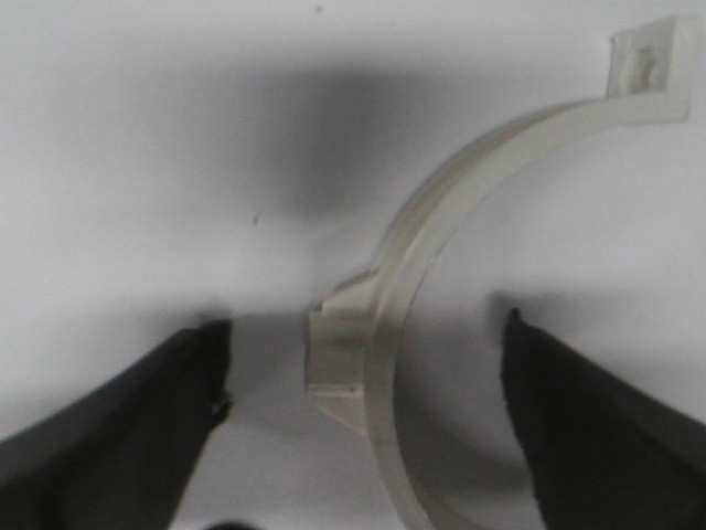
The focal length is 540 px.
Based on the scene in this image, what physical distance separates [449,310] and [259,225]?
0.05 m

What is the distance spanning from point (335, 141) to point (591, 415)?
0.236ft

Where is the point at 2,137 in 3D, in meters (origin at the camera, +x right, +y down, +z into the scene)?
(-0.070, -0.021, 0.109)

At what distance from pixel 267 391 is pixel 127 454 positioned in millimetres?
47

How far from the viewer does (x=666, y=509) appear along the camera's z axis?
0.234 ft

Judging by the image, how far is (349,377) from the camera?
0.12 m

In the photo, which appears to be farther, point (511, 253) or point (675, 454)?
point (511, 253)

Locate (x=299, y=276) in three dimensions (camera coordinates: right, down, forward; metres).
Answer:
(-0.012, 0.008, 0.121)

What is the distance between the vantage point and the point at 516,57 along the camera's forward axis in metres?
0.12

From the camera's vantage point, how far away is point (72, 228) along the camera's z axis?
0.371ft

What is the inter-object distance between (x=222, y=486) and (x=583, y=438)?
0.266 ft

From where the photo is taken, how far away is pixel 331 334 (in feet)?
0.38

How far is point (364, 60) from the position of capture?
0.12 m

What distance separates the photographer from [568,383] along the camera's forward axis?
9.4cm

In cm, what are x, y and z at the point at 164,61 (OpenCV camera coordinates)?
(-3.8, -3.6, 11.1)

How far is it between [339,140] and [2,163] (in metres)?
0.07

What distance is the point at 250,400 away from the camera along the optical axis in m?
0.12

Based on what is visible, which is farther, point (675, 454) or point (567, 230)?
point (567, 230)

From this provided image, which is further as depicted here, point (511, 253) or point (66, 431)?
point (511, 253)

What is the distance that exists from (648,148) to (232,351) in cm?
10.7

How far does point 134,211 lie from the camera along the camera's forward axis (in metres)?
0.11
